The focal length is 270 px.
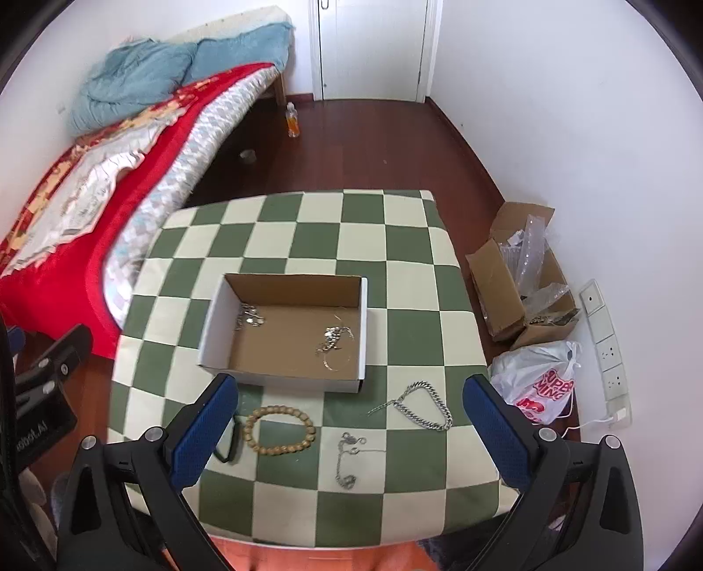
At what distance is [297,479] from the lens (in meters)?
0.258

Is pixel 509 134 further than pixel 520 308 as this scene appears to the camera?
Yes

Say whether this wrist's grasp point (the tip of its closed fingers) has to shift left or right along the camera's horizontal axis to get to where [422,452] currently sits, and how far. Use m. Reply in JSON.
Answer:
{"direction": "right", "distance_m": 0.084}

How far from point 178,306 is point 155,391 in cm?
13.9

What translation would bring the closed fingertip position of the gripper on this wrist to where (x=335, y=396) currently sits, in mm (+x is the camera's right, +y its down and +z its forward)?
(-17, 80, 181)

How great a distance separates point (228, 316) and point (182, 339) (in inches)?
3.81

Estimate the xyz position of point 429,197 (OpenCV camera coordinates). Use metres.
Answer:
(0.155, -0.197, 0.487)

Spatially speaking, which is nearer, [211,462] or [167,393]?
[211,462]

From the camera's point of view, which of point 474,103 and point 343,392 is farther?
point 474,103

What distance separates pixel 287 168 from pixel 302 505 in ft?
4.532

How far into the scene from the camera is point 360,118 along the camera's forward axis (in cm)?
158.4

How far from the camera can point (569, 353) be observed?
1.822ft

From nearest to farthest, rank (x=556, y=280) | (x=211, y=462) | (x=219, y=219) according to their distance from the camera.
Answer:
(x=211, y=462)
(x=219, y=219)
(x=556, y=280)

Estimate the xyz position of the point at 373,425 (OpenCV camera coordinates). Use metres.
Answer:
(0.028, 0.148, 0.292)

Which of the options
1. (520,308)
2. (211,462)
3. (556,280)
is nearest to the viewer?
(211,462)

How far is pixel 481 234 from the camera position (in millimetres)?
1050

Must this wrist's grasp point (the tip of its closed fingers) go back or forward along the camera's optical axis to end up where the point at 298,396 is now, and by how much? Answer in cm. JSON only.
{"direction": "forward", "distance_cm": 18.0}

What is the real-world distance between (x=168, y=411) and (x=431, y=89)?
2508 mm

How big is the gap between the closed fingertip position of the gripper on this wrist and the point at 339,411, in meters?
0.197

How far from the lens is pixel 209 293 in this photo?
37.9cm

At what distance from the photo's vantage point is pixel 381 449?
27.8 centimetres

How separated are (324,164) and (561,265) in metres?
1.170

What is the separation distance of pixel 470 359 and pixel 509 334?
49.2 centimetres

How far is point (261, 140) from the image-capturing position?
4.711 feet

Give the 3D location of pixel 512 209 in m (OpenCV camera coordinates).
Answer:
(0.505, -0.276, 0.698)

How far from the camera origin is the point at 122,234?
414 millimetres

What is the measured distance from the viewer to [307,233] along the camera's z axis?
436 millimetres
